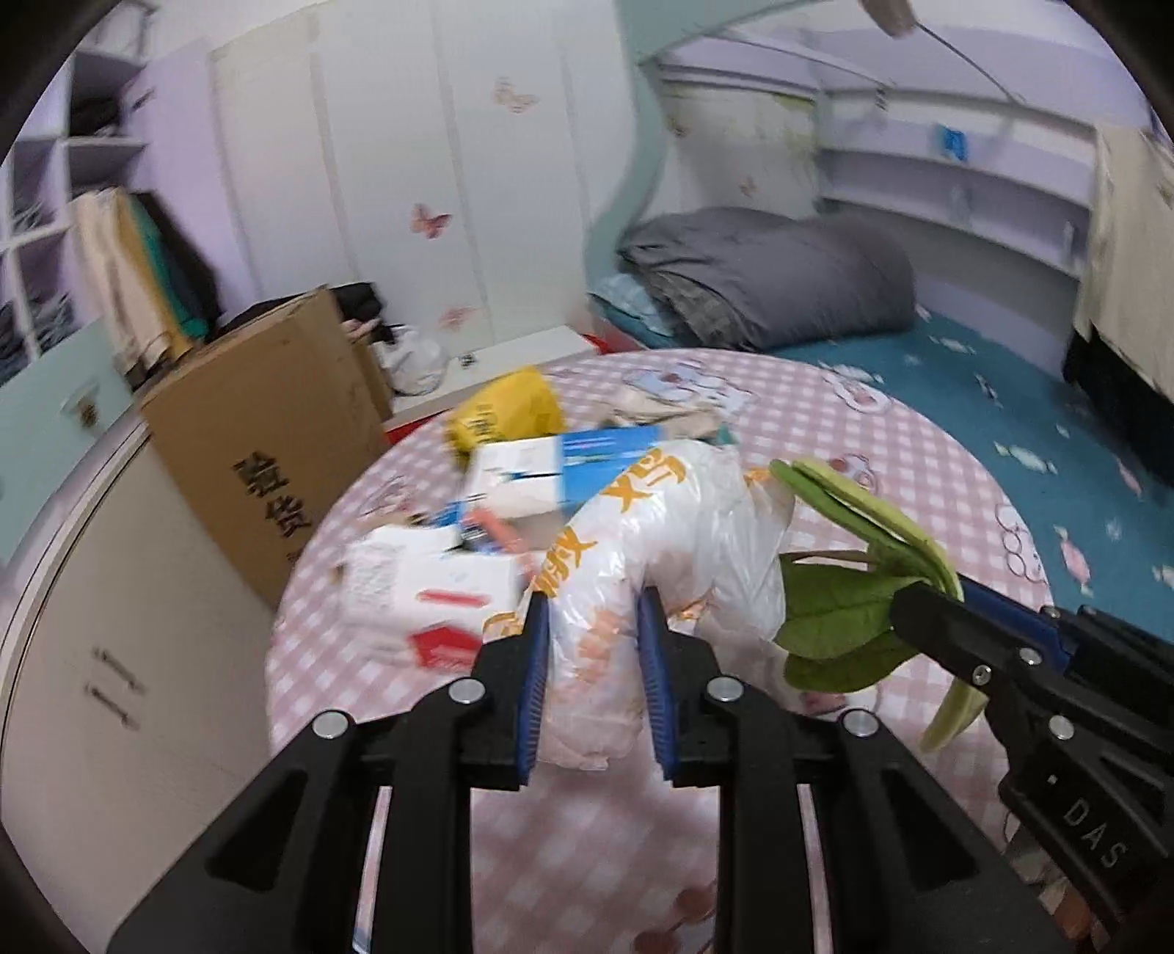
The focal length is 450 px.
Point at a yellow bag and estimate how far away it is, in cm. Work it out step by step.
Location: (506, 410)
Edge pixels: (444, 438), (557, 394)
Size in pixels = √((557 - 444)² + (438 - 394)²) = 121 px
True size ≈ 9.6 cm
Distance from the camera = focal length · true size / size in pixels = 450 · 9.6 / 121 = 35.7 cm
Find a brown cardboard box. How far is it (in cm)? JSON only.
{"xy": [258, 442], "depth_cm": 71.1}
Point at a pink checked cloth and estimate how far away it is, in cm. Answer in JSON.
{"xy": [919, 456], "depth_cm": 29.4}
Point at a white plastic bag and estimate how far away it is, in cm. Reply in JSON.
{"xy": [660, 536], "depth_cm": 11.8}
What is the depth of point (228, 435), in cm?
67.3
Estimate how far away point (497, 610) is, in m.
0.196
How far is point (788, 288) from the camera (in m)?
0.987
